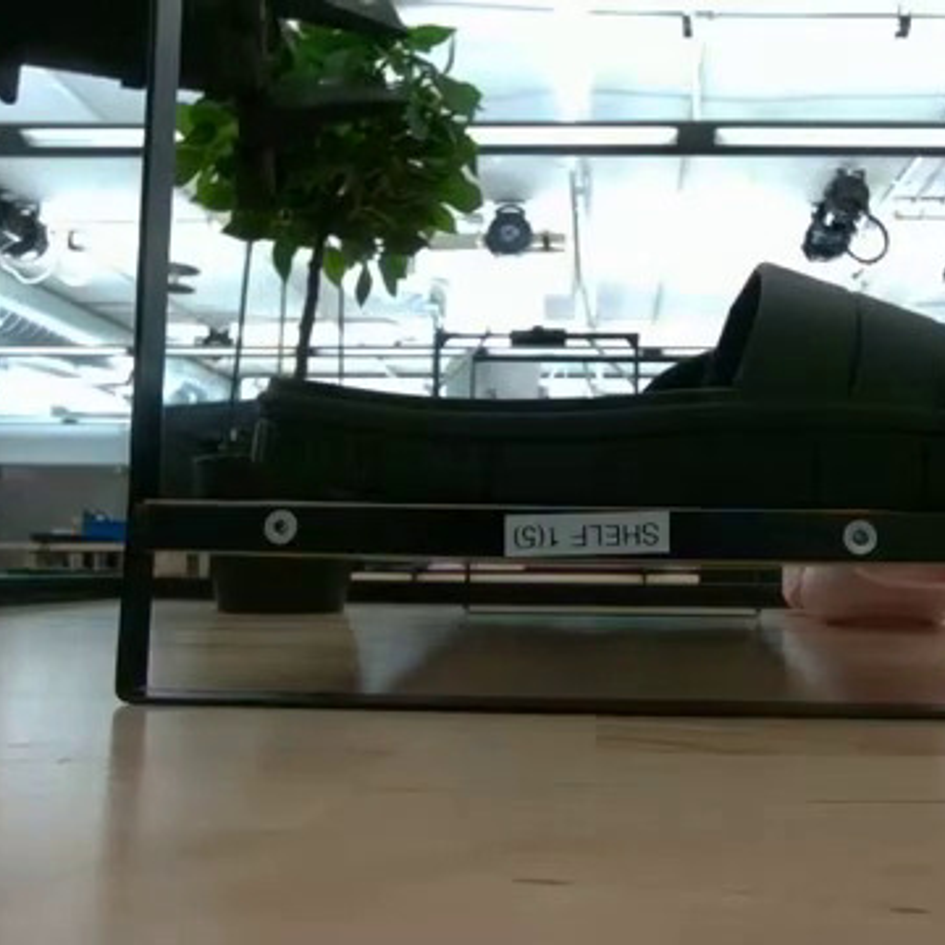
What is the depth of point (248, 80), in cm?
46.4
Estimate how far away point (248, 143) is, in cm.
47.9
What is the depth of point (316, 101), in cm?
47.9
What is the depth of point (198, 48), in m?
0.44
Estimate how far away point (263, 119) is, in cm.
47.4
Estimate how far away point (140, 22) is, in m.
0.43
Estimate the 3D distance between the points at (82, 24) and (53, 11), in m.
0.01
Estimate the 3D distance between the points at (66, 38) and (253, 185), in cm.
10.7
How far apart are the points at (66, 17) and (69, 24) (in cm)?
0.4
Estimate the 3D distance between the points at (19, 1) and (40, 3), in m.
0.009
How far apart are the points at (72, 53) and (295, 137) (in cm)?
11.2
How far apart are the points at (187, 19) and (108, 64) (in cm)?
5.1
